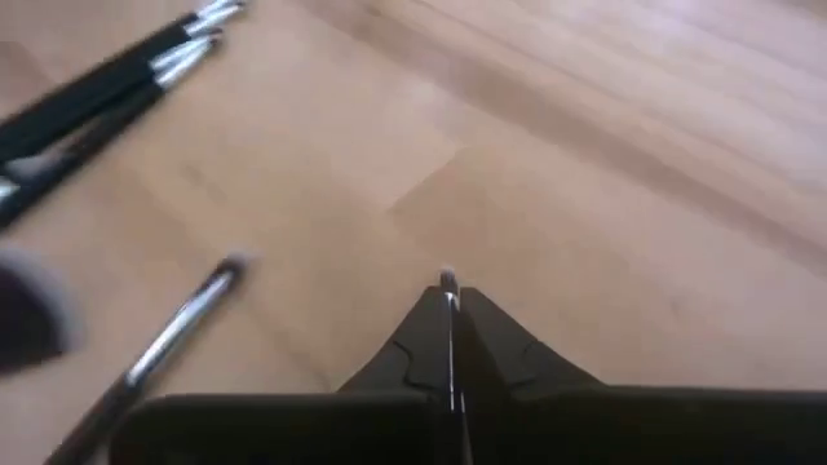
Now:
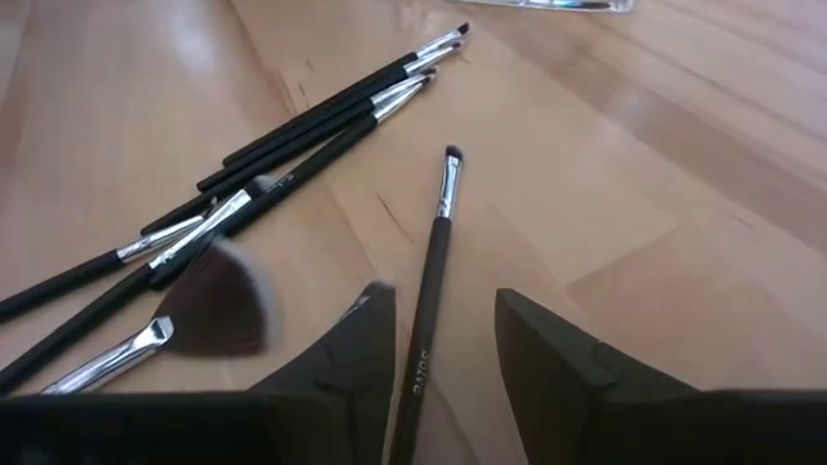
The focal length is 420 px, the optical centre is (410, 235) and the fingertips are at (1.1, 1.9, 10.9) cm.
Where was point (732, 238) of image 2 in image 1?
[511, 152]
